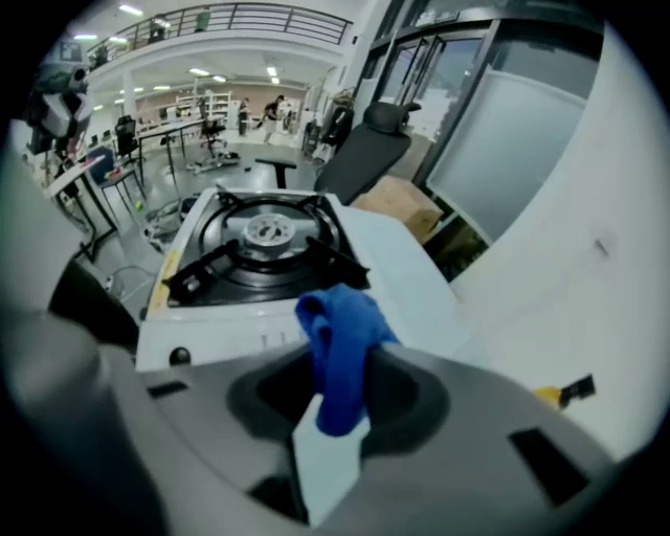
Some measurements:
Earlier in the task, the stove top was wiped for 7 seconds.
- Along the viewing direction, how far away is the spot at [356, 317]? Use centimetres. Leave out the unit.
= 9.5
- What's the 3D distance the burner prongs at [336, 275] to the crumpled blue cloth at [338, 336]? Use centimetres. Leave out the unit.
= 9.1
- How far is the spot at [356, 317] away from the spot at [201, 176]? Use centimetres. Leave out the unit.
= 280.7
- What's the camera's distance to the crumpled blue cloth at [338, 336]? Use centimetres. Leave out the unit.
= 9.0
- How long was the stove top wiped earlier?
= It was wiped for 7 seconds.
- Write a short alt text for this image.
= Wrist-camera view of a gripper with a blue cloth in front of a gas stove in an open workspace.
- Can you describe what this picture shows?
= A grey gripper is at a white gas stove with a blue cloth at its near edge, in a large bright room with chairs, tables and people in the background.
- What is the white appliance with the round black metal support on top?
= A gas stove
